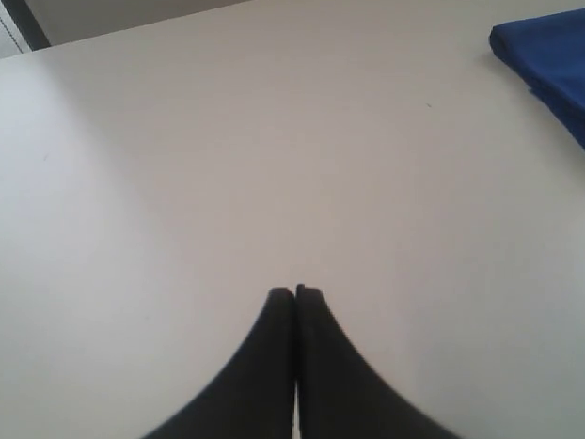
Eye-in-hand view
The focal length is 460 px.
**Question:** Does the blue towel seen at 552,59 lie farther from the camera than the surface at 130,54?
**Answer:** no

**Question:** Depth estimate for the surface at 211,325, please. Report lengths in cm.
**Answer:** Maybe 26.2 centimetres.

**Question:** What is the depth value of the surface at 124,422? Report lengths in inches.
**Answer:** About 9.1 inches from the camera.

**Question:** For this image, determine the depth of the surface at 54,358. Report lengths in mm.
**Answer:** 264 millimetres.

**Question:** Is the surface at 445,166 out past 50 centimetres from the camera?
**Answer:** no

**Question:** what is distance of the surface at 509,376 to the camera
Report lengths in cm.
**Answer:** Around 21.5 centimetres.

